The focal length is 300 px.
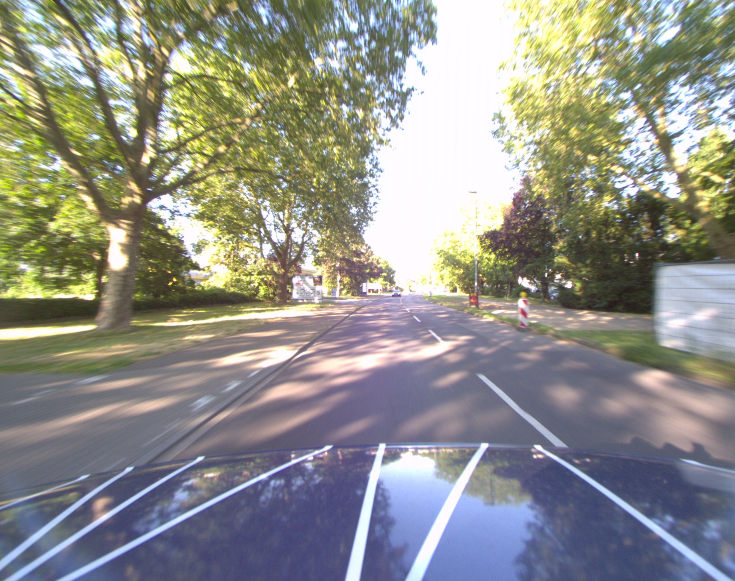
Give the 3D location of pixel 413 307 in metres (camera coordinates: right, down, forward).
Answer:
(3.30, 1.20, 21.22)

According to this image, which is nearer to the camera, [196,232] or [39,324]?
[39,324]

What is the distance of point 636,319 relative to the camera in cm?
1145

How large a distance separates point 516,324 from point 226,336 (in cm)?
1054

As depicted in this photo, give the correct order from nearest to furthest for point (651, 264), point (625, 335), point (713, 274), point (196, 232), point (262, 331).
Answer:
1. point (713, 274)
2. point (625, 335)
3. point (262, 331)
4. point (651, 264)
5. point (196, 232)

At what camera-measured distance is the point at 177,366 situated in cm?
672

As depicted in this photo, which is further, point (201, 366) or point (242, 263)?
point (242, 263)

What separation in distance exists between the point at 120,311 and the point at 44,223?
1212 cm

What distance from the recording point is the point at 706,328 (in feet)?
17.2

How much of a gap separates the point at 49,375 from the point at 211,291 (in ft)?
78.7

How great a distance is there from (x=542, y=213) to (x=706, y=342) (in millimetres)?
24863

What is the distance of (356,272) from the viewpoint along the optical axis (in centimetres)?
5120

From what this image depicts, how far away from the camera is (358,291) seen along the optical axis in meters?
60.1

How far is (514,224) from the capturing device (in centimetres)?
2962

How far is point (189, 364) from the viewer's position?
22.6ft

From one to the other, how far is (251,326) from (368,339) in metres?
5.78

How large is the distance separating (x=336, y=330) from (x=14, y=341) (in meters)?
9.94

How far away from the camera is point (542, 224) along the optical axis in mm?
31934

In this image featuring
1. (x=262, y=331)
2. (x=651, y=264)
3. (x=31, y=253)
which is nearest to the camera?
(x=262, y=331)

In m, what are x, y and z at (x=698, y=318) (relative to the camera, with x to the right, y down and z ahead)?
(6.29, 0.54, 5.41)

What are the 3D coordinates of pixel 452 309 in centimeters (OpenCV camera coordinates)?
(556, 124, 1934)

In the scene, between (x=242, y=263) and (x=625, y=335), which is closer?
(x=625, y=335)

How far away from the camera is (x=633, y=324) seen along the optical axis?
1041 cm
